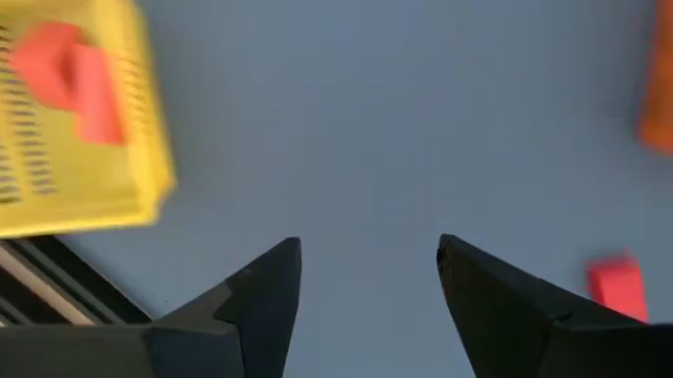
Prompt: To tow the red-orange wedge block near (40, 59) toward the nearer side edge of the picture, do you pull it left?
Response: yes

Prompt: Swinging the camera to the right, is the perforated plastic yellow tray near (78, 185) lost from view later or earlier than the middle of the current shot?
Response: earlier

Prompt: If the gripper's shell got scuffed by the red-orange wedge block near (40, 59), which side, left or right in the camera's view, would the scuff least likely be on?
Response: right

